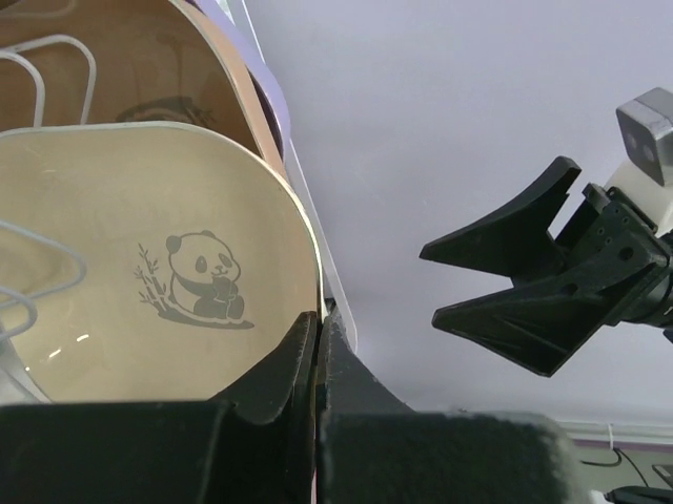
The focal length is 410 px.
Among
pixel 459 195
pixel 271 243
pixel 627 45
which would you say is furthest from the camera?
pixel 459 195

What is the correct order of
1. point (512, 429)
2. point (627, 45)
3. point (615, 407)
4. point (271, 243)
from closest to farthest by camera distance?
point (512, 429), point (271, 243), point (627, 45), point (615, 407)

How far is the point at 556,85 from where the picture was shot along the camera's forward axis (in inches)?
18.36

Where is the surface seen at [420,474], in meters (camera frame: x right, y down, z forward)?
(0.006, 0.016, 0.030)

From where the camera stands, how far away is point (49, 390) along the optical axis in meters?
0.203

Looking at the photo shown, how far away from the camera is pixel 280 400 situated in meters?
0.075

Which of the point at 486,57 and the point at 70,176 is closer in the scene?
the point at 70,176

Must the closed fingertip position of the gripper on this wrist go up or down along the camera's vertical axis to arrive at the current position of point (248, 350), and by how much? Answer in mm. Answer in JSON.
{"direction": "down", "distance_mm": 20}

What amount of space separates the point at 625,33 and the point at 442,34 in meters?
0.188

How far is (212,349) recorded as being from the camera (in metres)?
0.195

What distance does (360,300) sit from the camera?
70.8 centimetres

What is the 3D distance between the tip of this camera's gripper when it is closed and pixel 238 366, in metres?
0.066

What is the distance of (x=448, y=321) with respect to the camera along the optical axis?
10.10 inches

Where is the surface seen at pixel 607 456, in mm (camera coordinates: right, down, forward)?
(441, 336, 677)

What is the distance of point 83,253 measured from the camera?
196mm

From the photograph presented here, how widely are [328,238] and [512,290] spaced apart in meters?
0.431

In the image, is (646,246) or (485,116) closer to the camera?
(646,246)

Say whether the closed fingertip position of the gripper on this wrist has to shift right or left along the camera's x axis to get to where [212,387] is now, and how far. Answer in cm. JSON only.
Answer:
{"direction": "left", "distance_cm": 5.4}

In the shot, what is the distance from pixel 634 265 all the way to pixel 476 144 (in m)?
0.350

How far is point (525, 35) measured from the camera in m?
0.449

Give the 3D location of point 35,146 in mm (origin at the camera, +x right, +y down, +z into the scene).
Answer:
(-128, -45, 168)

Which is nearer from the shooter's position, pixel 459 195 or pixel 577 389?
pixel 459 195

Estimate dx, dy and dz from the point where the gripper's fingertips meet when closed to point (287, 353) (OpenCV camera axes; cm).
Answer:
(-0.6, 0.0, -4.5)

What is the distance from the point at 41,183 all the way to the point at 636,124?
302 millimetres

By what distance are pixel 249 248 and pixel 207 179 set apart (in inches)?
1.33

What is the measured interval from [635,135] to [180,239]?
0.835 feet

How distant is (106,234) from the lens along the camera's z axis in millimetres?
192
